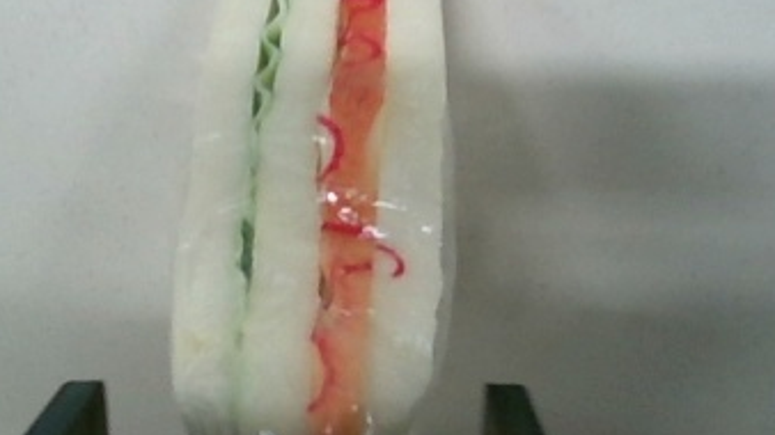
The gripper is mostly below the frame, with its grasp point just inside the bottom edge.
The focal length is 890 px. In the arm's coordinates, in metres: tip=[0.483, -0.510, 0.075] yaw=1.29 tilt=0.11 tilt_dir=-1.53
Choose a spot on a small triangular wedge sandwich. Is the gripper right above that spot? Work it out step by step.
Small triangular wedge sandwich: at (317, 280)
Spot straight below the gripper: (300, 415)
Offset right in the picture ≈ 0.005 m
Offset up in the picture ≈ 0.032 m
Picture right, in the arm's axes = (cos(yaw), sin(yaw)) = (cos(1.29), sin(1.29)) = (0.277, 0.961)
Picture up, in the arm's axes = (-sin(yaw), cos(yaw)) = (-0.961, 0.277)
Move = offset right * picture right + offset up * picture up = 0.005 * (0.277, 0.961) + 0.032 * (-0.961, 0.277) = (-0.029, 0.014) m
Target = tip + move = (0.483, -0.510) + (-0.029, 0.014) = (0.454, -0.496) m
Distance to move = sqrt((-0.029)^2 + 0.014^2) = 0.032 m
Lined up (within 0.02 m)? 0.032 >= 0.02, so no
